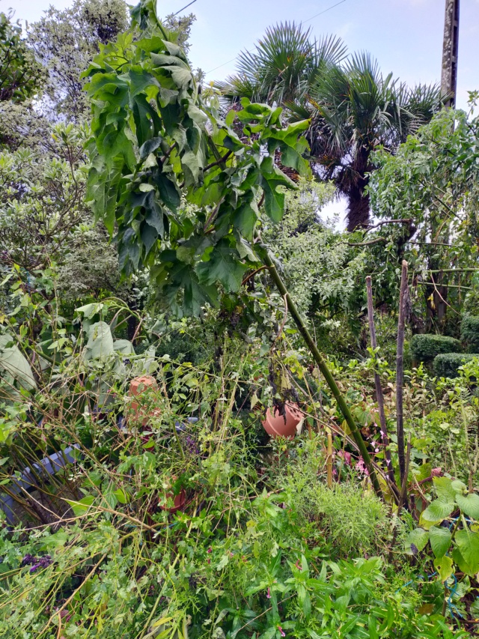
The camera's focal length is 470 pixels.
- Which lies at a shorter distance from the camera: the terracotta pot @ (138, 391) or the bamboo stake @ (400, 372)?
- the bamboo stake
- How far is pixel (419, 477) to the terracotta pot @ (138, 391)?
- roughly 1.50 m
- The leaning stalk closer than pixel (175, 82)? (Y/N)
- N
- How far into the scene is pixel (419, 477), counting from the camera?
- roughly 2.36 m
